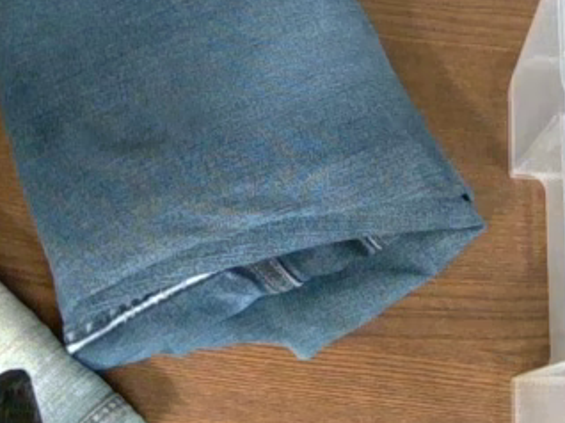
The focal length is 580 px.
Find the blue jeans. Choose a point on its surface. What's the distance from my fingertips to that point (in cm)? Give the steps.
Where the fingertips would meet: pixel (317, 399), depth ≈ 9.5 cm
Blue jeans: pixel (247, 196), depth ≈ 25.2 cm
Forward = object depth - fingertip depth = 25.2 - 9.5 = 15.7 cm
Right of the fingertips ≈ -3.2 cm
Down from the fingertips ≈ -3.3 cm
Total distance = sqrt(forward^2 + right^2 + down^2) = sqrt(15.7^2 + (-3.2)^2 + (-3.3)^2) = 16.4 cm
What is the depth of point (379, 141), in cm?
26.7
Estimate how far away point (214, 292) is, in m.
0.264
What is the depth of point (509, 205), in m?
0.310
